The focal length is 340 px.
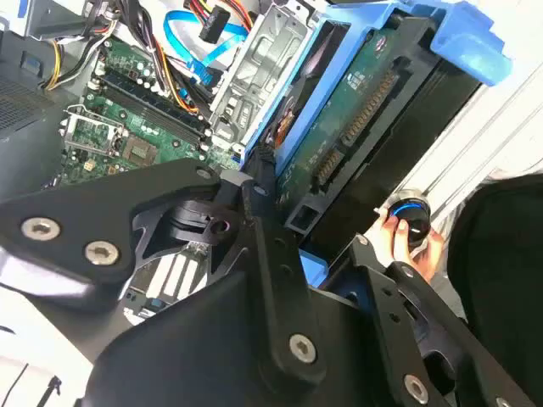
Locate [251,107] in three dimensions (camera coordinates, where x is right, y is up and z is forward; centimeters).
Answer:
(-1.6, 8.1, 28.9)

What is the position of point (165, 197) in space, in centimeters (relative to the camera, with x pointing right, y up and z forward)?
(-2.8, 0.1, 9.1)

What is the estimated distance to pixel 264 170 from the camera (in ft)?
0.465

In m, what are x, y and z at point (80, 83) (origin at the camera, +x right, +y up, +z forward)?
(-0.239, 0.150, 0.420)

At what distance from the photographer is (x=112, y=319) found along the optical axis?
65 mm

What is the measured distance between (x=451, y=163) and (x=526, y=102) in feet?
0.371

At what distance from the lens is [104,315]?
64 mm

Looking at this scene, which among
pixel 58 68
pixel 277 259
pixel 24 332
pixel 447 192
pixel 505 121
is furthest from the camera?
pixel 447 192

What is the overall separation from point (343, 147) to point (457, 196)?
1.528ft

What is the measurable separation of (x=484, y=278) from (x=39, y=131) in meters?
0.722

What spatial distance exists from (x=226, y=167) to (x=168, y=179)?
1.221ft

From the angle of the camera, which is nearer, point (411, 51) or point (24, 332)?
point (24, 332)

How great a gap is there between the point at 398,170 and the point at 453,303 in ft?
2.288

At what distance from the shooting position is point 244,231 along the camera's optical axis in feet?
0.323

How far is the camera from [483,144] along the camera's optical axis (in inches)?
18.07

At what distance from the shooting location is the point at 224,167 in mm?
465

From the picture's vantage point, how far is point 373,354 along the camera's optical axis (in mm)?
74

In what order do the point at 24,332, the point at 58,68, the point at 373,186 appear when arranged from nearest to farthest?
the point at 24,332 → the point at 373,186 → the point at 58,68

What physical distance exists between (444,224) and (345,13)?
516 millimetres

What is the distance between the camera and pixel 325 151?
0.378 feet

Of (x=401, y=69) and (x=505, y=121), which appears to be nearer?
(x=401, y=69)

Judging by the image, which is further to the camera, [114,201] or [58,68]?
[58,68]

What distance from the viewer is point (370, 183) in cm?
11.6
